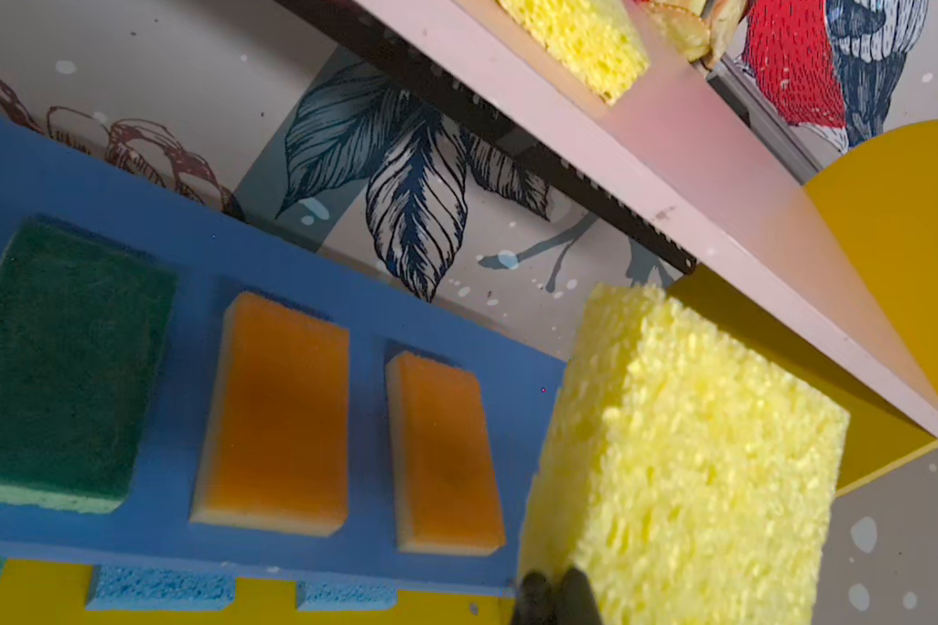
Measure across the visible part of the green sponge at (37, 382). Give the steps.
Physical size ≈ 11.9 cm
Edge pixels: (6, 504), (76, 230)
Size in the image = √((76 - 6)² + (504 - 230)²) = 283 px
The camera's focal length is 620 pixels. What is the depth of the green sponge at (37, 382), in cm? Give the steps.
Distance from the camera = focal length · physical size / size in the image = 620 · 11.9 / 283 = 26.1 cm
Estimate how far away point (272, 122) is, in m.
0.47
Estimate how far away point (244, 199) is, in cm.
51.1
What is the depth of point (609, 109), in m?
0.17
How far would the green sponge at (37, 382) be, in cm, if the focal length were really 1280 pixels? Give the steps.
Distance from the camera = focal length · physical size / size in the image = 1280 · 11.9 / 283 = 53.8 cm
